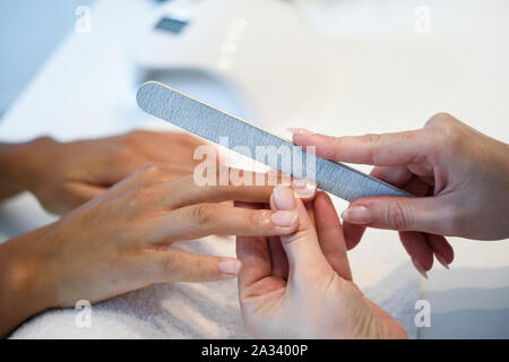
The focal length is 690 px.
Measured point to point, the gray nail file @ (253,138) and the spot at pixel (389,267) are 16.8 cm apart.
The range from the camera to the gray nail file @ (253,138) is 38.1 cm.
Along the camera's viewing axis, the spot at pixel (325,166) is 39.4 cm out.
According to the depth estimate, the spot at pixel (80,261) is 43.1 cm from the camera.
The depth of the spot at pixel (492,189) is 39.6 cm.
